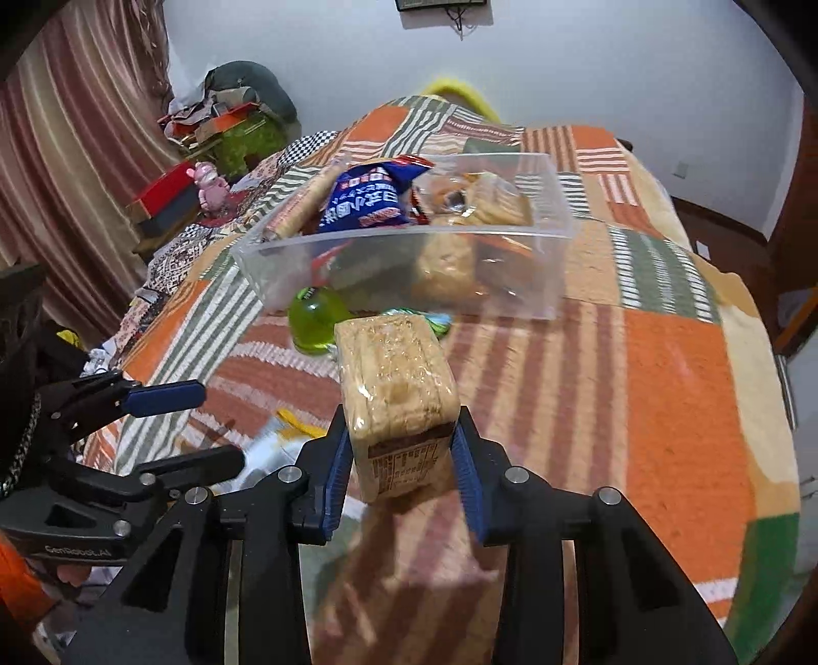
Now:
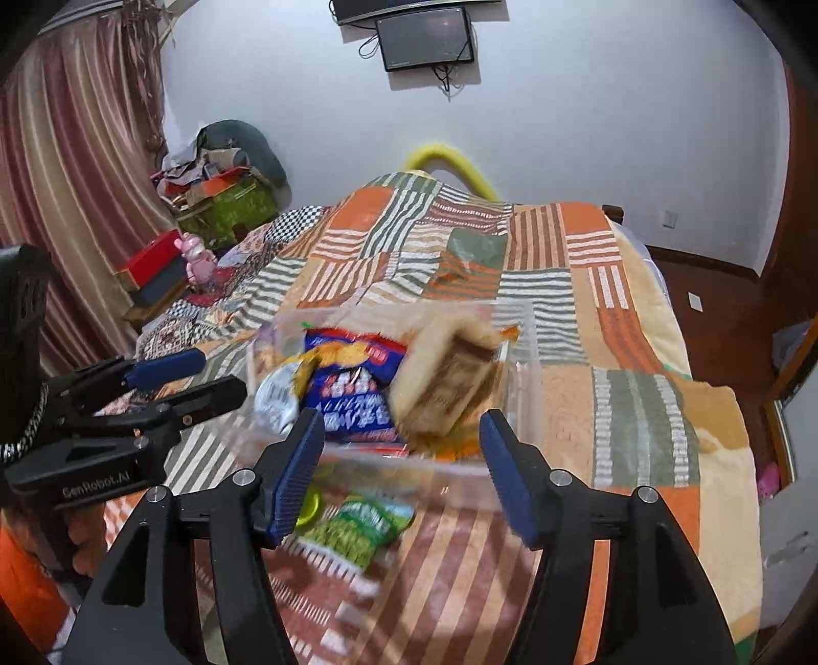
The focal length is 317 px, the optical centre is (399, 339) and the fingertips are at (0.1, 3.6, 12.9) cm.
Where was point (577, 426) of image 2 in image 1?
[600, 257]
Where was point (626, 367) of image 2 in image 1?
[638, 230]
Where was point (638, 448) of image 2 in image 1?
[659, 280]
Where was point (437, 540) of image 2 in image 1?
[476, 347]
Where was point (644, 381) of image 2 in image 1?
[656, 241]
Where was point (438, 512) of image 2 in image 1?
[474, 322]
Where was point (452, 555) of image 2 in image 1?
[493, 360]
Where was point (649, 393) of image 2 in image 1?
[662, 247]
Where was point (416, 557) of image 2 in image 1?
[456, 362]
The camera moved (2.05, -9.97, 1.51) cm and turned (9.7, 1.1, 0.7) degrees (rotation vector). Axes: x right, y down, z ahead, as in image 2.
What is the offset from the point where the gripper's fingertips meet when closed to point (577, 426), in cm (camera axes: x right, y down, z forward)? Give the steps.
Same point in image 1: (600, 257)
Lens distortion: too large to triangulate
Depth by eye ≈ 21.6 cm
Right of the camera ≈ 14.2 cm
Down from the camera ≈ 6.9 cm
Offset = (right, down, depth) − fingertips = (14.2, 6.9, 21.6) − (0.1, 3.6, 12.9) = (14.1, 3.3, 8.7) cm
If I closed now, would that point be between the fingertips? no
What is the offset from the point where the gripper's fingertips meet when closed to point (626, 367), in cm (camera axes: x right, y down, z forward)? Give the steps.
Same point in image 1: (638, 230)
Lens distortion: too large to triangulate
Depth by eye ≈ 24.9 cm
Right of the camera ≈ 22.0 cm
Down from the camera ≈ 2.7 cm
Offset = (right, down, depth) − fingertips = (22.0, 2.7, 24.9) − (0.1, 3.6, 12.9) = (21.9, -0.9, 12.0) cm
If I closed now, would that point be between the fingertips? no
